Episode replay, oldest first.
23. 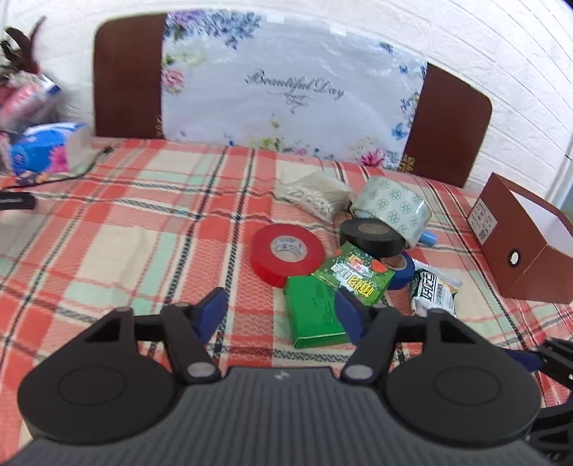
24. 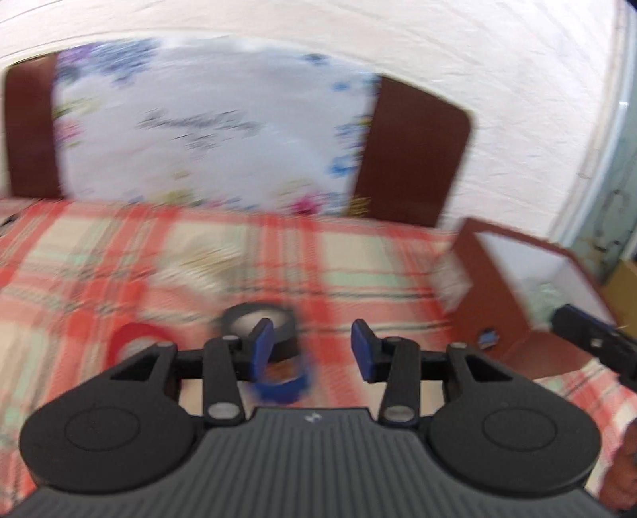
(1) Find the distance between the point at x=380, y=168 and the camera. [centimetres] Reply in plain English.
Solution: Roughly 44.9 centimetres.
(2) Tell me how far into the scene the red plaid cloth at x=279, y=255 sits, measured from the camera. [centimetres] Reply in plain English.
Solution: That's 35.7 centimetres.
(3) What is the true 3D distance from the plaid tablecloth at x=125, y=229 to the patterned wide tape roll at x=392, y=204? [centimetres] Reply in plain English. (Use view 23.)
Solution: Just about 27.6 centimetres.
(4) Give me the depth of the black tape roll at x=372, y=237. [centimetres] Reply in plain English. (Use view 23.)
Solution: The black tape roll at x=372, y=237 sits about 25.5 centimetres away.
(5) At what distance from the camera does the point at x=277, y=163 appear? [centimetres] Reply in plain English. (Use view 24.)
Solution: About 41.5 centimetres from the camera.
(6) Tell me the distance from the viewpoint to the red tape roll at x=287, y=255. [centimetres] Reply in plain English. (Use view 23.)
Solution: The depth is 24.8 centimetres.
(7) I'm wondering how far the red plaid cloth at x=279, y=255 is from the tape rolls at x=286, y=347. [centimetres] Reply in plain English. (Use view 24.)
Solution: The distance is about 15.5 centimetres.
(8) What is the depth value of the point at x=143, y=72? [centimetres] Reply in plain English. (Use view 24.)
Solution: The depth is 29.4 centimetres.
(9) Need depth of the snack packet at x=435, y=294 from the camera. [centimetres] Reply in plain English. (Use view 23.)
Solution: 22.2 centimetres, roughly.
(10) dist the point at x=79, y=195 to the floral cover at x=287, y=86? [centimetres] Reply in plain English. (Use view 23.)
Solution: My estimate is 36.1 centimetres.
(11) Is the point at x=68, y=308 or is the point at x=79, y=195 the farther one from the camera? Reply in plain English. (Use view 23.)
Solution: That would be the point at x=79, y=195.
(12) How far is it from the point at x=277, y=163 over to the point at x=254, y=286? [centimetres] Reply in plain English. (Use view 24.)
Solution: Roughly 19.7 centimetres in a straight line.
